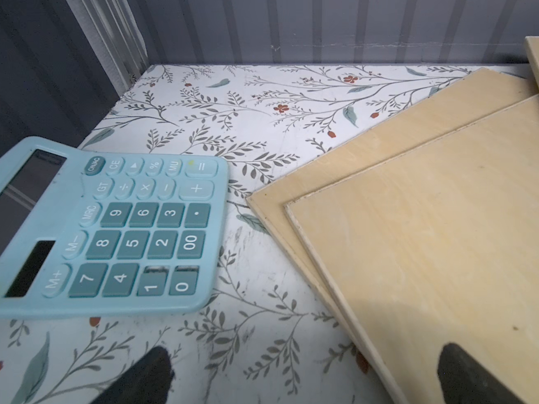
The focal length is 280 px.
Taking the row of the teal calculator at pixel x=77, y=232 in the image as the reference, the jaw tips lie below it.
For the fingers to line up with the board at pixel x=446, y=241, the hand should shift 0.079 m to the right.
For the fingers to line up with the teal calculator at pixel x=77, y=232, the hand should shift 0.143 m to the left.
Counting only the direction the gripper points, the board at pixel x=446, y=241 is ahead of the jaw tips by 0.063 m.
